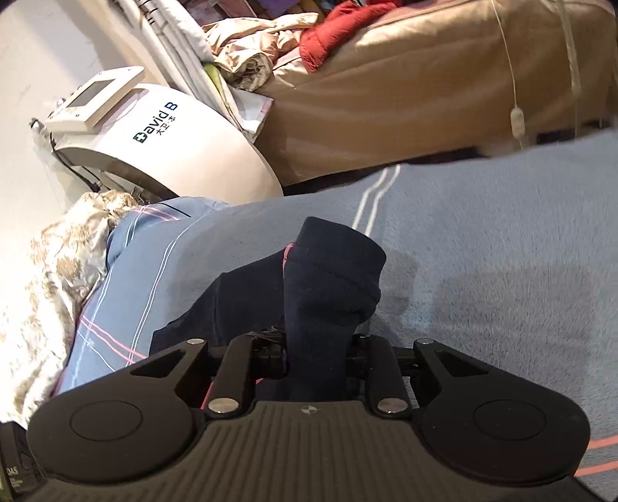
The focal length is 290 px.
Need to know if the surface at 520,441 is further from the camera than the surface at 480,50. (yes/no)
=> no
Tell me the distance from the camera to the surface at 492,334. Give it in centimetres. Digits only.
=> 12
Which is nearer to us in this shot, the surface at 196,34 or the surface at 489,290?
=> surface at 489,290
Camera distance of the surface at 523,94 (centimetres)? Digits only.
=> 52
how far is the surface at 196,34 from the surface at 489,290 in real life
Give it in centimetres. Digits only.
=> 101
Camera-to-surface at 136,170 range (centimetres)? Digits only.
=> 65
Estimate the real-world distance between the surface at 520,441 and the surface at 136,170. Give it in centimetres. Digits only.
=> 85
